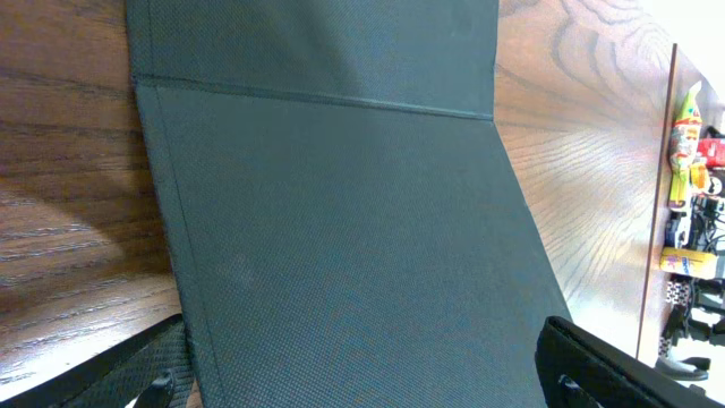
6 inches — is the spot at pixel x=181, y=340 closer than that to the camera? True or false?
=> true
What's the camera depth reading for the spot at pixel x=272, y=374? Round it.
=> 4 inches
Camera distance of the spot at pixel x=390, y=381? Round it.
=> 5 inches
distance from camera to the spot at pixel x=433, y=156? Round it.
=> 7 inches
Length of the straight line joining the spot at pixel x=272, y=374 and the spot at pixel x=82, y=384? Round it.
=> 2 inches
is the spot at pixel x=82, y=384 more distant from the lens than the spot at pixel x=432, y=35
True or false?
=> false
